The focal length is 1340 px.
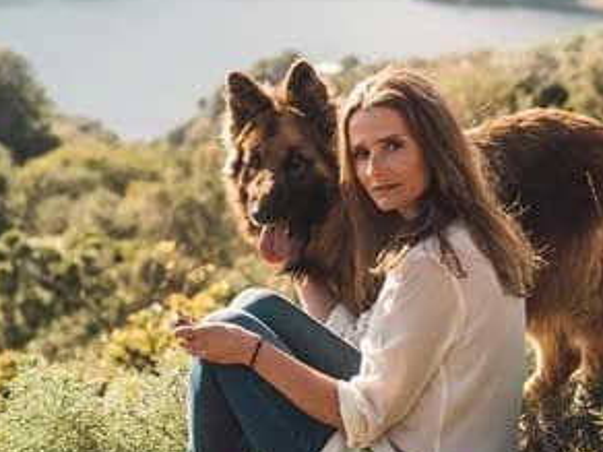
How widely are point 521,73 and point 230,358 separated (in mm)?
39479

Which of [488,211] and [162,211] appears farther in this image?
[162,211]

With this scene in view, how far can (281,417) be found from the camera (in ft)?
9.39

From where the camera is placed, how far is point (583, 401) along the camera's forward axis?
3493 millimetres

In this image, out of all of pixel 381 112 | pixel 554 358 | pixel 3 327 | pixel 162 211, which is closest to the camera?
pixel 381 112

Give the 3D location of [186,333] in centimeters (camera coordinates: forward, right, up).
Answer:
(279, -24, -22)

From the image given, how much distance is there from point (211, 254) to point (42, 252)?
28.7ft

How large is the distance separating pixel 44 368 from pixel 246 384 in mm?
888

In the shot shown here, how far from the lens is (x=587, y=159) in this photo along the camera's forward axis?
11.6ft

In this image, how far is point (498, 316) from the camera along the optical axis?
273 centimetres

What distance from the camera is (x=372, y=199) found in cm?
289

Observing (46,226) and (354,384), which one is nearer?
(354,384)

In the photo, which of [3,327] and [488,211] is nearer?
[488,211]

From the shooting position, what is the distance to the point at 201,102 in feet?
245

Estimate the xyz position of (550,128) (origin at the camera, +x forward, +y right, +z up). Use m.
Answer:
(3.58, 0.66, 0.26)

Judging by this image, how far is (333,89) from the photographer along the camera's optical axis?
377 cm

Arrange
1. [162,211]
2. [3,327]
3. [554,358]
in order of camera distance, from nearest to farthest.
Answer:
[554,358] < [3,327] < [162,211]

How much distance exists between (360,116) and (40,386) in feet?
4.13

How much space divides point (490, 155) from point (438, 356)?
3.06 ft

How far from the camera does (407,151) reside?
8.85 ft

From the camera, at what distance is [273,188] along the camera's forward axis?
3.59 metres

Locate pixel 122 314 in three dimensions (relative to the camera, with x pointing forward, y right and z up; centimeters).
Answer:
(1402, -186, -92)

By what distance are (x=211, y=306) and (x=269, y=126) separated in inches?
131
